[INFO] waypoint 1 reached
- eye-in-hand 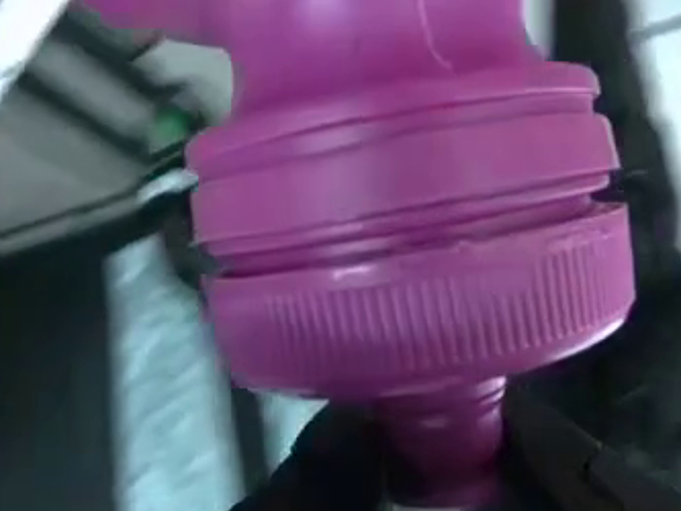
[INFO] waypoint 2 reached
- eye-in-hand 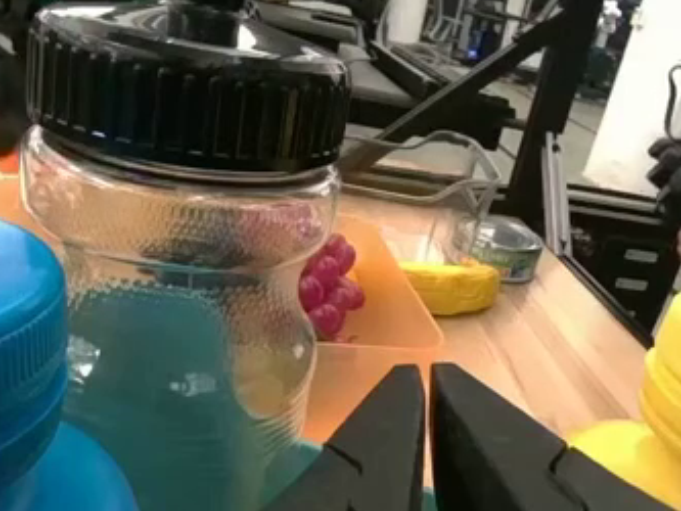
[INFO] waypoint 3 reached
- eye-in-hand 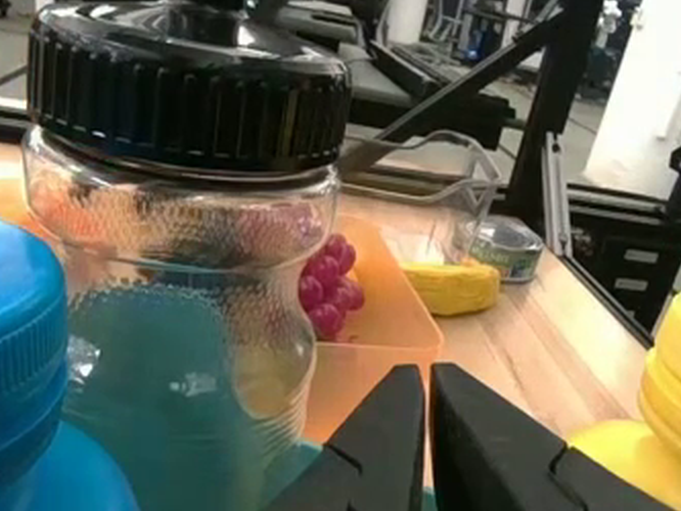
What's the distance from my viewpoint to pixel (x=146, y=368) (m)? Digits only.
0.145
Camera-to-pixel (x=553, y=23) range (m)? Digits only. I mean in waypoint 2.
0.721
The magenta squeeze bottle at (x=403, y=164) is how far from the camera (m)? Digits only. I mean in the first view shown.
0.067
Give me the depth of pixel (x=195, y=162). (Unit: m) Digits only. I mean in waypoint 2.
0.126
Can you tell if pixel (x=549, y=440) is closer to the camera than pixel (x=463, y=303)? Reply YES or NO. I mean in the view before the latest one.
YES
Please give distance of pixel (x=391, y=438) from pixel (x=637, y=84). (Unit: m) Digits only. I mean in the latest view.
4.738
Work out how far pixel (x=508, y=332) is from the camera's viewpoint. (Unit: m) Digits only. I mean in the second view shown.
0.513
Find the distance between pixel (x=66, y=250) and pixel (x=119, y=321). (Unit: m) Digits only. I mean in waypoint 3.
0.019
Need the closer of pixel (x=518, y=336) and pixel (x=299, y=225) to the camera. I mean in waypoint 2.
pixel (x=299, y=225)
